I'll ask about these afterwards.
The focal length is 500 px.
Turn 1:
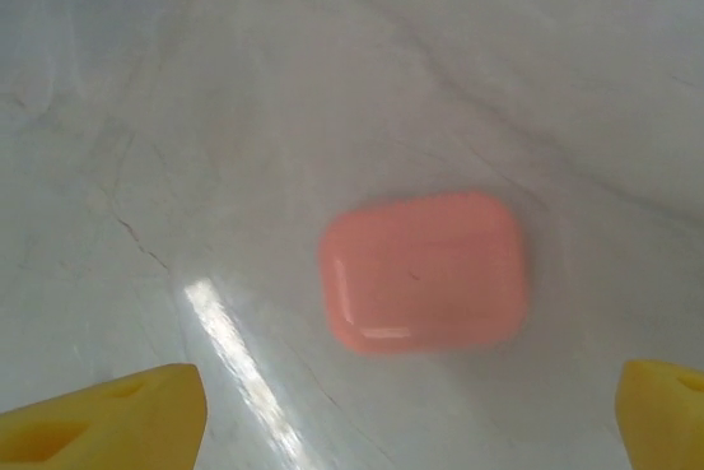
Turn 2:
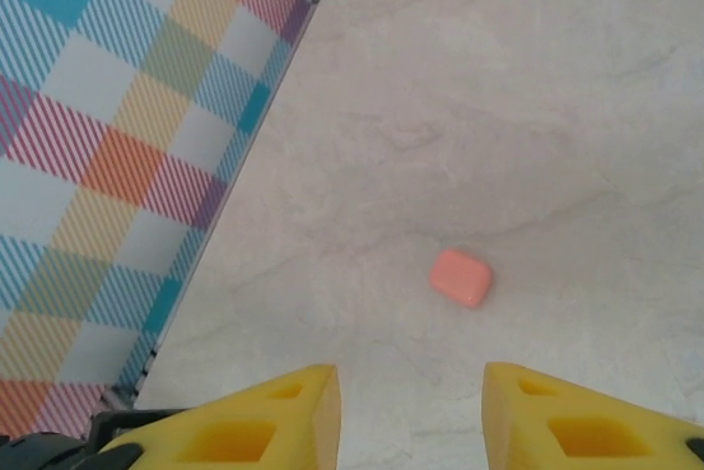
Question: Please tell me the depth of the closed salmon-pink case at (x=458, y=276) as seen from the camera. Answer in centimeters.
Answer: 47 cm.

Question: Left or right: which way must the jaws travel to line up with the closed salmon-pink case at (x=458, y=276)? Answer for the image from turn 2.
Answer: Right.

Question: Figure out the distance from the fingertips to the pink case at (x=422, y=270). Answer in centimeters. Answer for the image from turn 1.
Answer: 5 cm.

